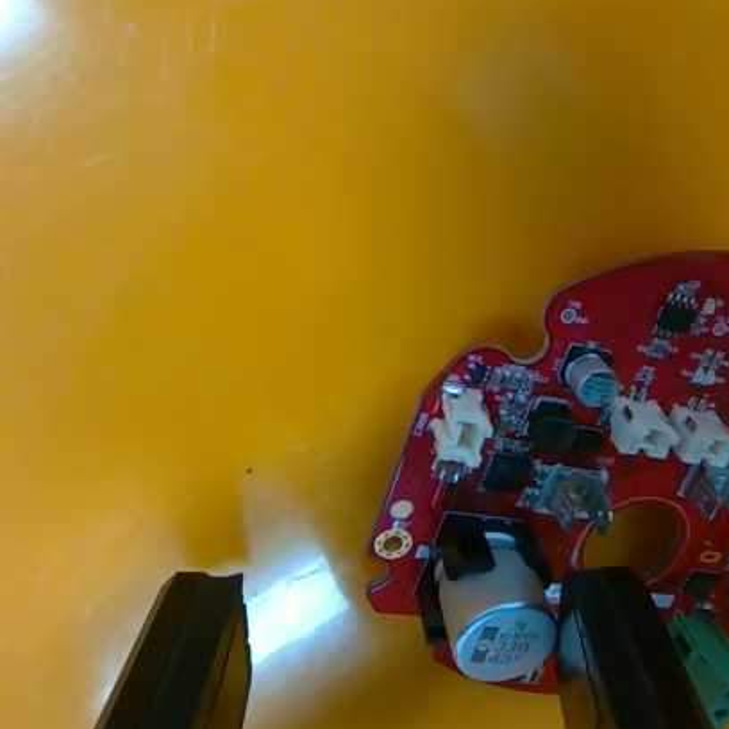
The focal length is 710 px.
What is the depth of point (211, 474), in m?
0.110
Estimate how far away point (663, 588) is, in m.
0.122
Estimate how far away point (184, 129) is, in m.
0.097
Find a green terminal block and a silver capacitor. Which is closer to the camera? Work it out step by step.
Green terminal block: pixel (706, 656), depth ≈ 12.0 cm
Silver capacitor: pixel (508, 620), depth ≈ 9.8 cm
Comparison: 9.8 < 12.0
Closer to the camera: silver capacitor
